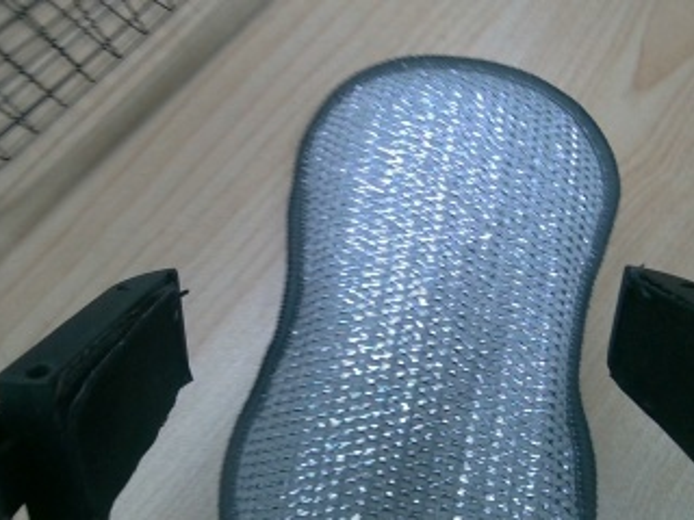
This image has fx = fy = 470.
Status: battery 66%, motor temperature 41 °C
Work out how far the spot at (x=224, y=332) is from the silver scrubbing sponge at (x=445, y=293). Give it in centimeters. Leave out the unit. -> 7.1
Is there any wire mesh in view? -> Yes, there is dark wire mesh in the top left corner.
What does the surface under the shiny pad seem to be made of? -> Wood or wood-look laminate
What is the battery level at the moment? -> The battery level is 66%.
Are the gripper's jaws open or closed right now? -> Open
Which is farther from the spot the photo was taken from, the spot at (x=109, y=146) or the spot at (x=380, y=345)? -> spot at (x=109, y=146)
